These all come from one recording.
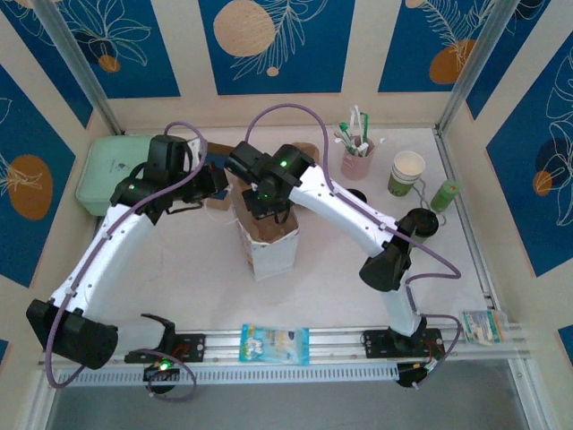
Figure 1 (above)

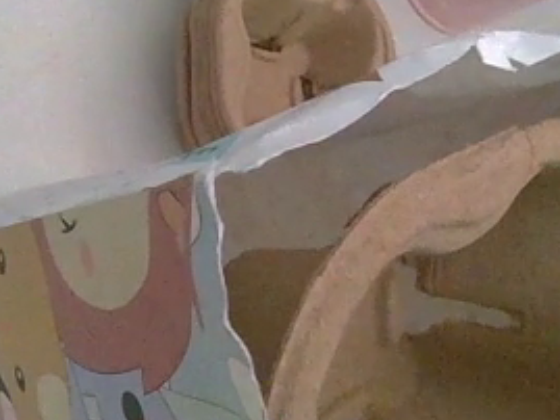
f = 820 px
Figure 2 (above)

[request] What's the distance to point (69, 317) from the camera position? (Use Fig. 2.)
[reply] 13.7 centimetres
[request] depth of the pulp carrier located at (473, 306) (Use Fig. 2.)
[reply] 19.8 centimetres
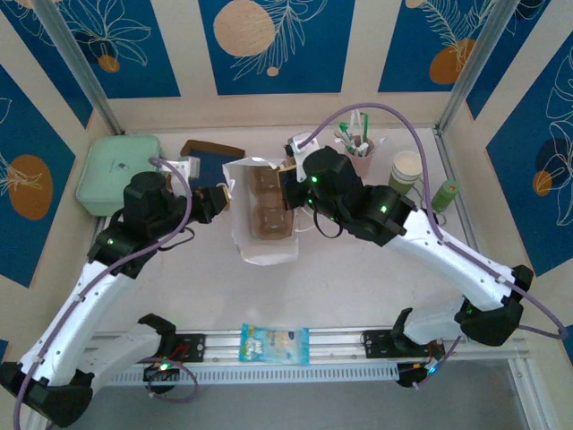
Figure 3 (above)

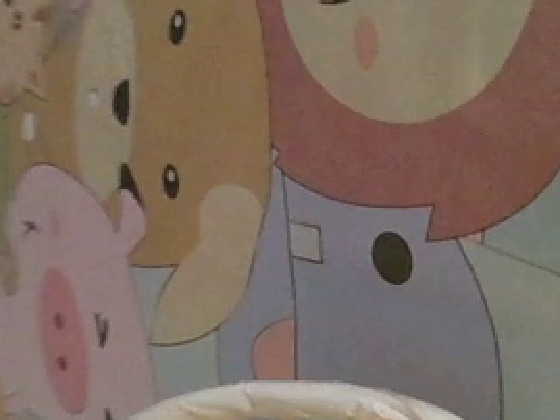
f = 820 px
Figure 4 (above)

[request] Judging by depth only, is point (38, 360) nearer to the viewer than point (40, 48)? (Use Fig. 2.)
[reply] yep
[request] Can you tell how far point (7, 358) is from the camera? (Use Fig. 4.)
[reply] 20.9 centimetres
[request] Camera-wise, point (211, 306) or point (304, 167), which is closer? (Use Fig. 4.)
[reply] point (304, 167)
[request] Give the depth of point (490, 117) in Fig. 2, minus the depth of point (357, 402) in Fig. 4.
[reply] 8.0 centimetres
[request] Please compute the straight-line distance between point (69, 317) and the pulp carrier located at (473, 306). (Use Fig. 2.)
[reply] 10.2 centimetres
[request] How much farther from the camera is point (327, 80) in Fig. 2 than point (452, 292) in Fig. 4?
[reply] 31.9 centimetres
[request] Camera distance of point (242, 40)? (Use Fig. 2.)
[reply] 35.6 centimetres
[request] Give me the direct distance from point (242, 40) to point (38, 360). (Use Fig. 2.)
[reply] 23.1 centimetres
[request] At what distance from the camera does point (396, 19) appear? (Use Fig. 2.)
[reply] 52.5 centimetres
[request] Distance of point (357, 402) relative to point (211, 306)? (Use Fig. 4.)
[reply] 5.3 centimetres
